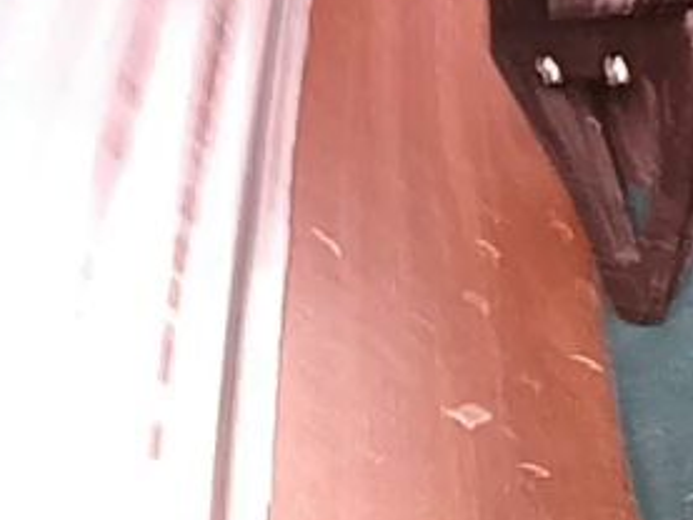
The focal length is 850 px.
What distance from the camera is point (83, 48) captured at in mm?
299

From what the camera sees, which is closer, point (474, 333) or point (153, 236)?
point (474, 333)

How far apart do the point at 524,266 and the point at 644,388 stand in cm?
5.6

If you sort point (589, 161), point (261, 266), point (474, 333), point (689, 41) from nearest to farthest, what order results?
point (689, 41) < point (589, 161) < point (474, 333) < point (261, 266)

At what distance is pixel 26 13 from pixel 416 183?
18.0 centimetres

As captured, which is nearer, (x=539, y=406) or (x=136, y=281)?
(x=539, y=406)

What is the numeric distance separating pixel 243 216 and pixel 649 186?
0.12m

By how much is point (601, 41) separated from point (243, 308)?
0.12 m

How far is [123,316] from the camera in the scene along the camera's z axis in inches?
9.51

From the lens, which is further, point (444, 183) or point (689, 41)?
point (444, 183)

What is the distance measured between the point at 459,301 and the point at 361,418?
41mm

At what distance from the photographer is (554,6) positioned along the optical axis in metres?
0.15

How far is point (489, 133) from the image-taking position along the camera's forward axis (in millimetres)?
254

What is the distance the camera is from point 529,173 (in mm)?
245

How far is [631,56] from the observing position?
16.8 cm

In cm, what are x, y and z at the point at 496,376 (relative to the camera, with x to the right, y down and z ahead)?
(3.8, 3.0, 21.6)

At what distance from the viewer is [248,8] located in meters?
0.30

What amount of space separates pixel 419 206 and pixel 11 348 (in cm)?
12.8

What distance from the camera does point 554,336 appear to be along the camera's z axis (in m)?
0.22

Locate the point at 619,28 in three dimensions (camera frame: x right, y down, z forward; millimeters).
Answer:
(57, -48, 167)

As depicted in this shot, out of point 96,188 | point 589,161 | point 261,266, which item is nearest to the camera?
point 589,161

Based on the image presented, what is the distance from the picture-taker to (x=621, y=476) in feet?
0.65

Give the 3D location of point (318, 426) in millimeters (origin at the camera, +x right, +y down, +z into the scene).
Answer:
(-7, 43, 218)
